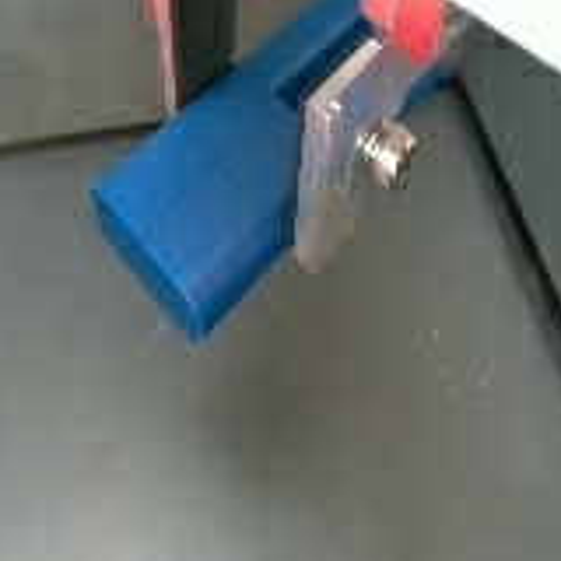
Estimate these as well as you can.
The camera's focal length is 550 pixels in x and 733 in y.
Operator: Please give distance of the spot at pixel x=205, y=43 from the spot at pixel x=355, y=117. Measure in meters. Leave out the unit.
Robot: 0.049
Operator: Need depth of the spot at pixel x=503, y=513 from the camera. Measure in meters. Leave out the unit.
Robot: 0.216
Operator: Camera-to-spot at pixel x=303, y=499 range, in meters? Leave out the unit.
Robot: 0.211
Operator: Give the depth of the spot at pixel x=355, y=117 relative to the camera. Measure in meters. Leave out the unit.
Robot: 0.110
Operator: So which is further, the spot at pixel x=555, y=415 or the spot at pixel x=205, y=43?
Robot: spot at pixel x=555, y=415
